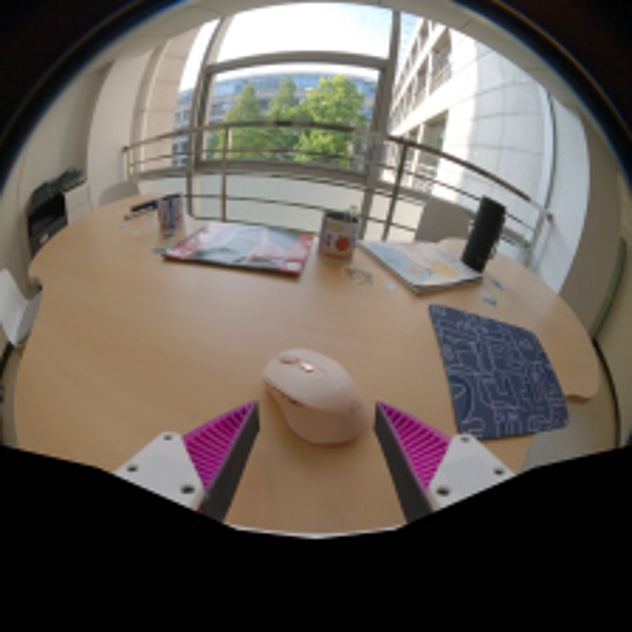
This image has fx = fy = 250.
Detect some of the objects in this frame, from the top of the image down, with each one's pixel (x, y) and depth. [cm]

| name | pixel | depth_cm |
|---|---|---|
| white printed mug | [170, 210] | 49.9 |
| white chair | [438, 218] | 119.3 |
| black cylindrical speaker | [489, 221] | 50.1 |
| white printed mug | [339, 232] | 43.0 |
| red magazine | [213, 244] | 46.3 |
| white magazine | [421, 266] | 49.3 |
| dark blue mouse pad | [503, 382] | 26.9 |
| beige computer mouse | [317, 399] | 19.1 |

